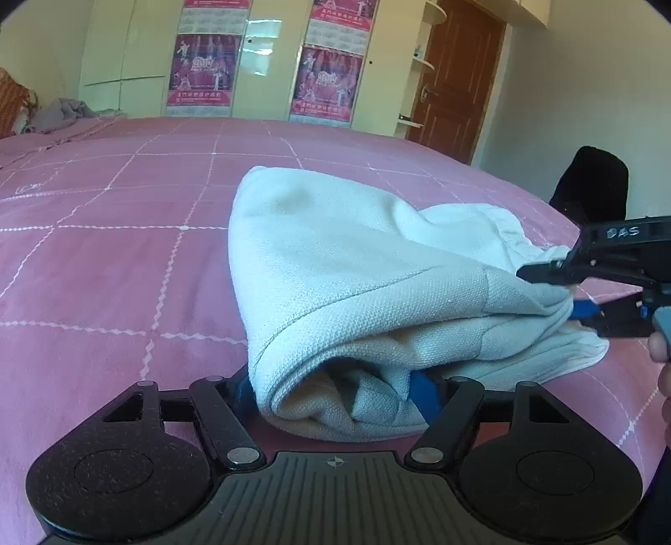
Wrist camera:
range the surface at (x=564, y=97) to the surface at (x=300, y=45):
2.1 m
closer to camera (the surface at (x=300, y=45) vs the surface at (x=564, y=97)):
the surface at (x=300, y=45)
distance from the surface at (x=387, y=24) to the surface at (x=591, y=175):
1.7 m
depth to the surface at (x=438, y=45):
1.9 m
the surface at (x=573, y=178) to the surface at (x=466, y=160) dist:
1.2 m
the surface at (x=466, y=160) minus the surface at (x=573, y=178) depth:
1.1 m
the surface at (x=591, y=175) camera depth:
1.6 m
